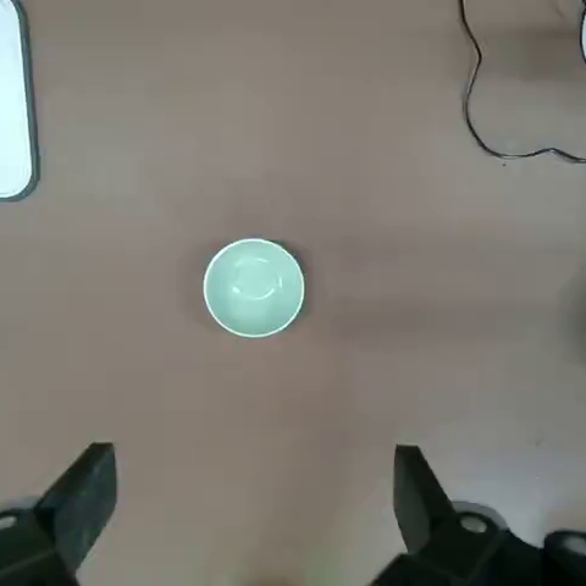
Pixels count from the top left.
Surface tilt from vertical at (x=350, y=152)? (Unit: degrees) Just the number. 90
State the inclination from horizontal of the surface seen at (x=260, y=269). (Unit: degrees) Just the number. 10
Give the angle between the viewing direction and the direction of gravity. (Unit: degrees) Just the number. 11
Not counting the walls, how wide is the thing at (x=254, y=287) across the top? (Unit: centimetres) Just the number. 10.9
